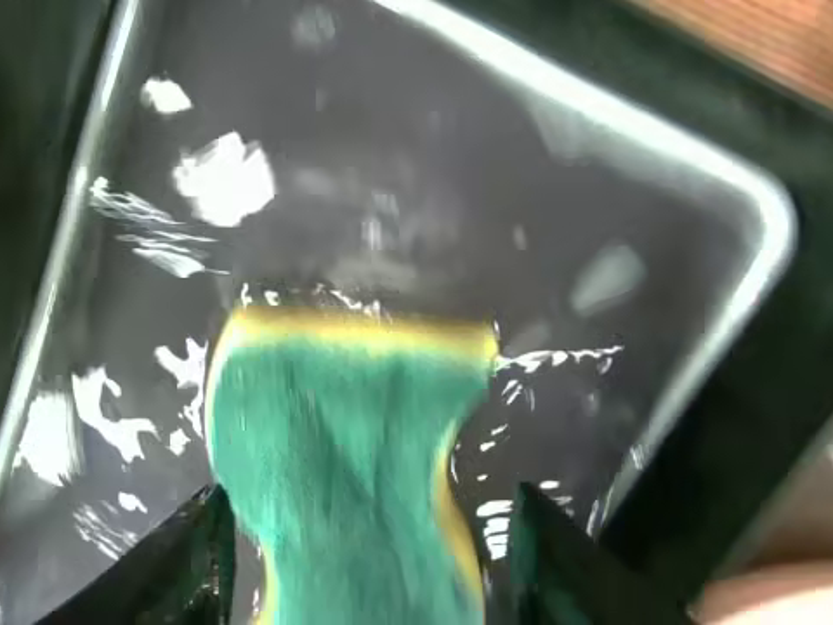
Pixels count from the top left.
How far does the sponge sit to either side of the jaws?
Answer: It's 0.6 cm left.
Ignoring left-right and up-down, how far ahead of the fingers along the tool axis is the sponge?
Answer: 3.7 cm forward.
